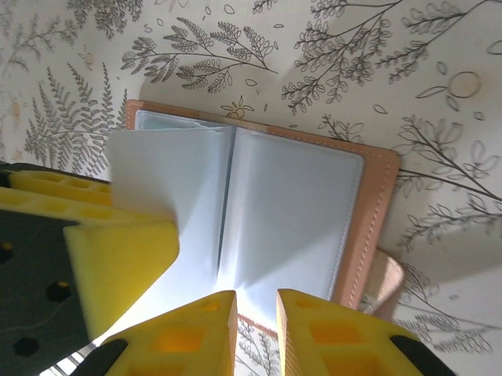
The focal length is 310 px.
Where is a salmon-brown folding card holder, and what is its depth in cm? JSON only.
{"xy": [278, 207], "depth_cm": 14.3}
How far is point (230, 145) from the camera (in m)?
0.152
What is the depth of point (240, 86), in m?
0.151
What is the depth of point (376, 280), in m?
0.130
